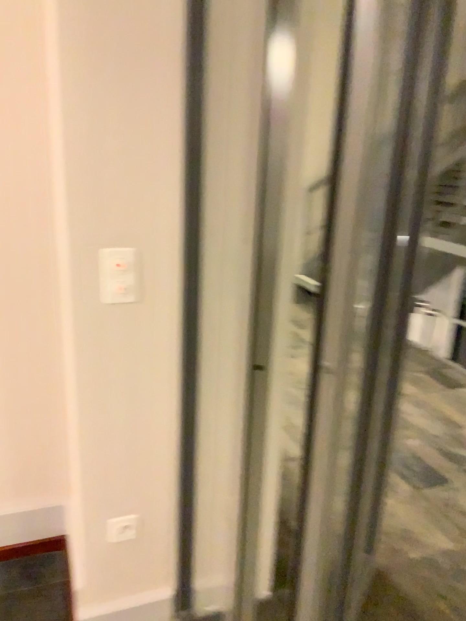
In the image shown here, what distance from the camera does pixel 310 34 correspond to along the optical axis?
81cm

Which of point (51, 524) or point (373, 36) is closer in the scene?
point (373, 36)

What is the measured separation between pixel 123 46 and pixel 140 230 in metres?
0.42

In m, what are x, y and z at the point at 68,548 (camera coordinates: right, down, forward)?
(-0.49, 0.73, 1.54)

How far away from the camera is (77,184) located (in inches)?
52.0

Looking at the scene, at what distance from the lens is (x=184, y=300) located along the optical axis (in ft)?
4.25

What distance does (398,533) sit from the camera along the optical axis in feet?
6.97

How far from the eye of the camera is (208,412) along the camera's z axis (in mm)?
1423

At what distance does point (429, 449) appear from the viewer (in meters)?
2.77

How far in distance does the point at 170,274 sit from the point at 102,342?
0.25 m

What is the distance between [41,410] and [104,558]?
1.77 feet

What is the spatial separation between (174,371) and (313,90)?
0.88 metres

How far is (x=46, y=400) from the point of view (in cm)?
179

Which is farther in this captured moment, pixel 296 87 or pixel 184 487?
pixel 184 487

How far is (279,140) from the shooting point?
83 cm

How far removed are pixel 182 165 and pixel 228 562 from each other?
1164mm

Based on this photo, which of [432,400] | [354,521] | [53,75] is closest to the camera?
[53,75]

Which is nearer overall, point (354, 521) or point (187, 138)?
point (187, 138)

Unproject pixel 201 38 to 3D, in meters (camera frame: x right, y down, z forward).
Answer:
(-0.06, -0.54, 1.06)

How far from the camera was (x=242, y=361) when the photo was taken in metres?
1.48

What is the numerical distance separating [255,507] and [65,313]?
0.65m

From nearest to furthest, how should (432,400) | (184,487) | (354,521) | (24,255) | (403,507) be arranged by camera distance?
(184,487)
(24,255)
(354,521)
(403,507)
(432,400)

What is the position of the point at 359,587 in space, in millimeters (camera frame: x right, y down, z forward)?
(434, 969, 1763)
